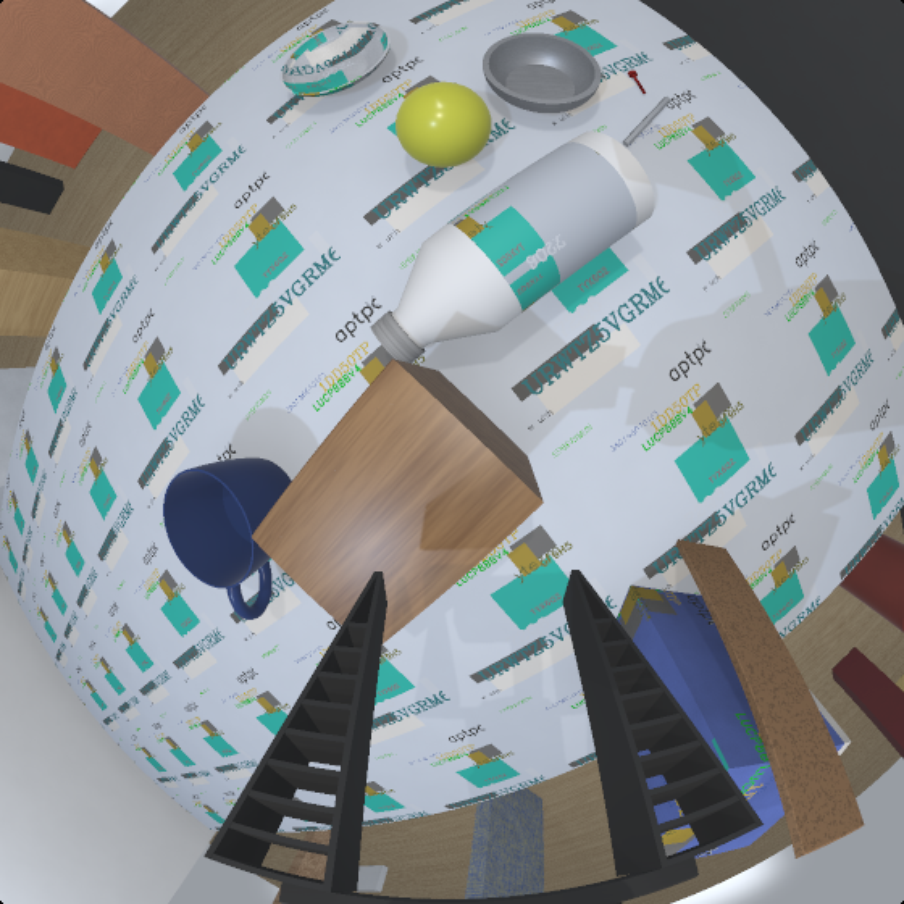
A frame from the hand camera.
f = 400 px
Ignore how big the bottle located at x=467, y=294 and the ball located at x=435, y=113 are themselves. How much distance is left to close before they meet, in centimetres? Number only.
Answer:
3.3
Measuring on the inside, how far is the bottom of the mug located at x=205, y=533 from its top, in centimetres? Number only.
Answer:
6.0
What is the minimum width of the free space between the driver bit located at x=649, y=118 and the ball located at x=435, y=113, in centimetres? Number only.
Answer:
9.3
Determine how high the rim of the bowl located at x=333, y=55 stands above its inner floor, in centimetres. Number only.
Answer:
2.1
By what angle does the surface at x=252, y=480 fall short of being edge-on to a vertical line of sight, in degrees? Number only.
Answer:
3
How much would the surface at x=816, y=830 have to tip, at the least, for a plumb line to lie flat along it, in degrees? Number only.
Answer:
12
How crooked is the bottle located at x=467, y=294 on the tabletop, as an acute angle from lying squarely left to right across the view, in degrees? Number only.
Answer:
39
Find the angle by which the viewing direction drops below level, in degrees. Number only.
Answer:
78
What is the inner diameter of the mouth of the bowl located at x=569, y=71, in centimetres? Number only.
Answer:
7.2
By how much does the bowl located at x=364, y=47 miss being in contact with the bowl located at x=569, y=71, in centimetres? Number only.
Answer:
7.2
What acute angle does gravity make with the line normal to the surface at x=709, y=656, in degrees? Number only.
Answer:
90
